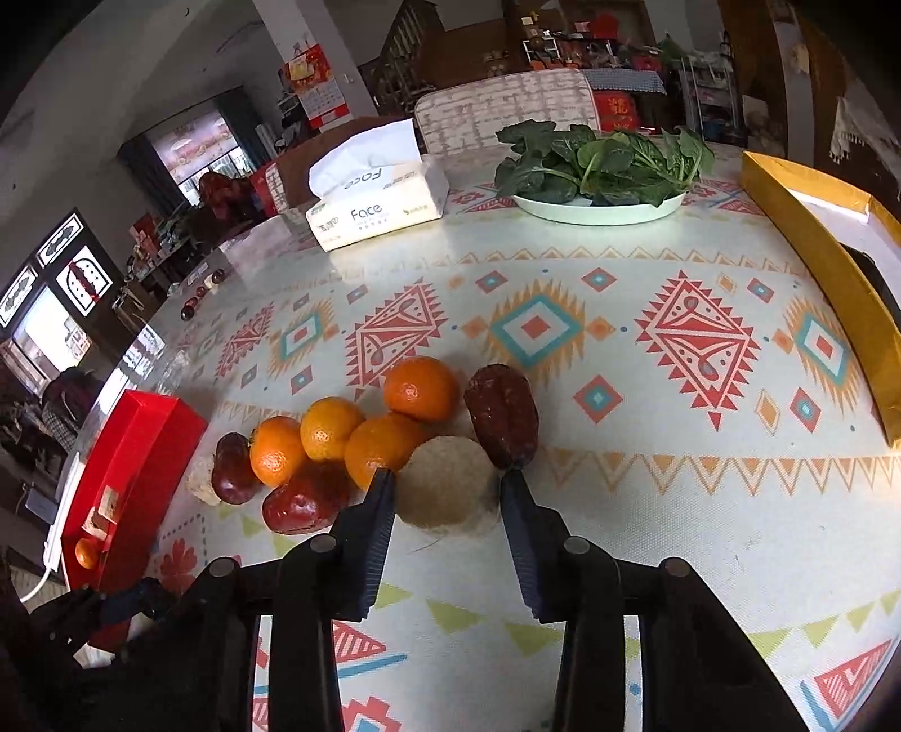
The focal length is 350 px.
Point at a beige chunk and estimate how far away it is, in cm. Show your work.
Position in the image: (449, 481)
Edges: (397, 483), (496, 483)
Size in pixels = 496 - 397 = 99 px
Physical size ≈ 3.3 cm
Depth = focal length · physical size / size in pixels = 350 · 3.3 / 99 = 11.7 cm
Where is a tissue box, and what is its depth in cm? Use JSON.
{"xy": [386, 199], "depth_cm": 28.8}
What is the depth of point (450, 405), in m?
0.143
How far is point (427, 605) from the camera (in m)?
0.110
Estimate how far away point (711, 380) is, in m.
0.124
